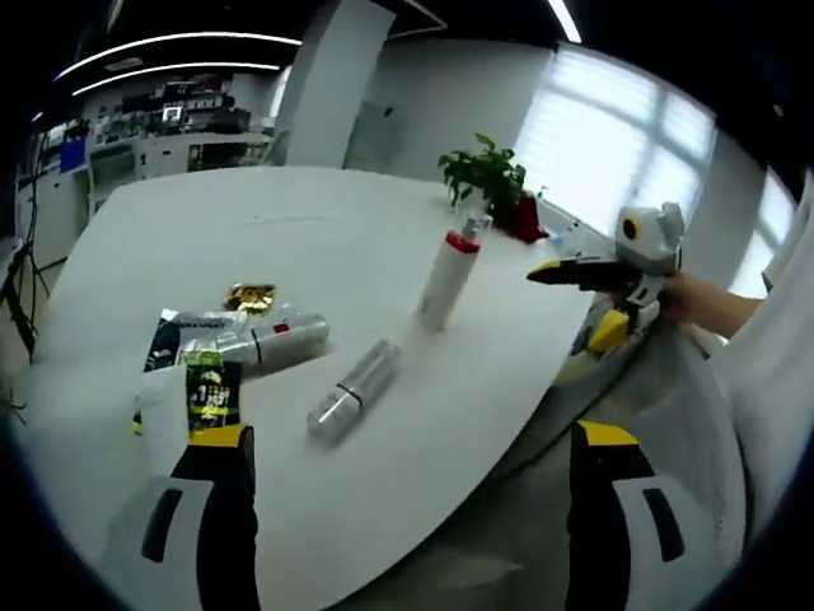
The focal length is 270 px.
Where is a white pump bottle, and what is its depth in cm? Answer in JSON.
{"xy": [447, 276], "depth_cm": 33.4}
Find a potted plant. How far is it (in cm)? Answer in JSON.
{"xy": [489, 176], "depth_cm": 91.3}
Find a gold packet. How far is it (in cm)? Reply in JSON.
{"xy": [249, 297], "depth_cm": 30.7}
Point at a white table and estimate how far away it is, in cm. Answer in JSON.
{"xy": [192, 242], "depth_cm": 35.5}
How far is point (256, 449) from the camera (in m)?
0.17
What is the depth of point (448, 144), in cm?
252.4
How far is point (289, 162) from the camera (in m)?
2.33
